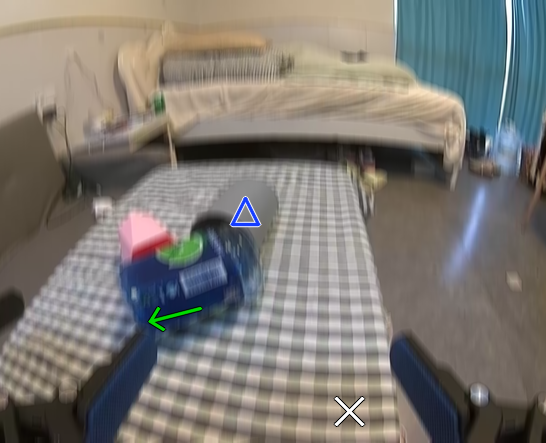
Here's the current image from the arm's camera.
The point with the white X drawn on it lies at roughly fifteen centimetres from the camera.
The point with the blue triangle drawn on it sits twenty-eight centimetres from the camera.
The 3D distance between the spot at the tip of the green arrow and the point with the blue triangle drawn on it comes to fourteen centimetres.
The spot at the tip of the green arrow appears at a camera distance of nineteen centimetres.
